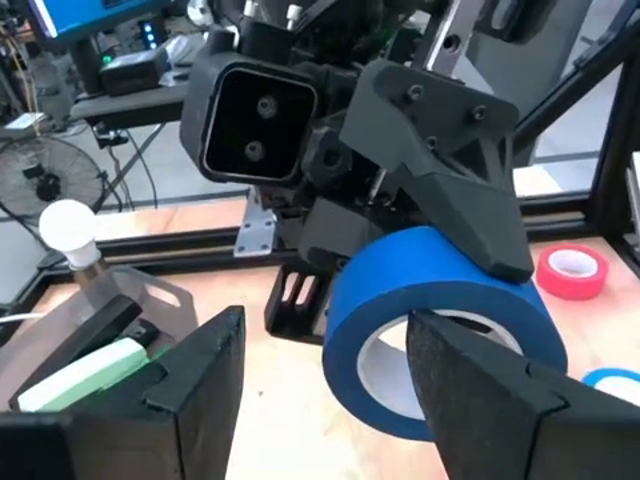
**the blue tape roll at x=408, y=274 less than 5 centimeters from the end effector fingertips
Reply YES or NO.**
YES

